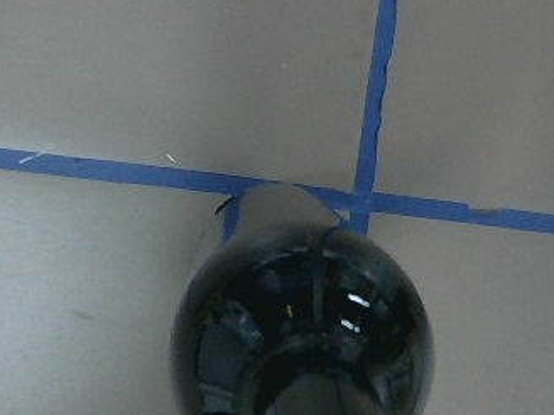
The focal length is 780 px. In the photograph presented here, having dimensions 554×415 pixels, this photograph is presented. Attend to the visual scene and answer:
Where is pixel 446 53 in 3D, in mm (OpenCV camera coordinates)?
(84, -77, 388)

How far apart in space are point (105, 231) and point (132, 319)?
0.046 m

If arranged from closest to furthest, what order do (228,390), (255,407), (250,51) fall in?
(255,407) → (228,390) → (250,51)

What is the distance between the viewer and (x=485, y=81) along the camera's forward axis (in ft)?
1.281

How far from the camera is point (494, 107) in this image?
392 mm

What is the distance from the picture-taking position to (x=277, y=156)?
38.7cm

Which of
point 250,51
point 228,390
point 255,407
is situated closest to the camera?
point 255,407

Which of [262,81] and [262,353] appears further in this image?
[262,81]

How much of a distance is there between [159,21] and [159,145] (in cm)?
6.1

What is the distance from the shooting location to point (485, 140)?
393 millimetres

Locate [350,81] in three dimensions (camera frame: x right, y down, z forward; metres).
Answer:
(0.036, -0.062, 0.386)

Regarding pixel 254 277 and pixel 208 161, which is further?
pixel 208 161

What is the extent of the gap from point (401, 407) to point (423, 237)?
0.200m

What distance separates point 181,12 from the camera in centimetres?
37.9

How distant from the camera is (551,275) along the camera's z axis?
1.313 ft

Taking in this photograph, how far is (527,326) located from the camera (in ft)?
1.318

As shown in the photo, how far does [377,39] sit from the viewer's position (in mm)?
386

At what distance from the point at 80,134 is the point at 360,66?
14.2 cm

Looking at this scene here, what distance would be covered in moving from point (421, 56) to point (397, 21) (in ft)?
0.069

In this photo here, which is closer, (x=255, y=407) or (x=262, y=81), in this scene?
(x=255, y=407)

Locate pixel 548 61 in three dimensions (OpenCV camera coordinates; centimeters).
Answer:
(13.6, -7.3, 39.2)

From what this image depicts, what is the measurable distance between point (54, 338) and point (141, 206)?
0.079 m

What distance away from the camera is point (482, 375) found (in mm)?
402
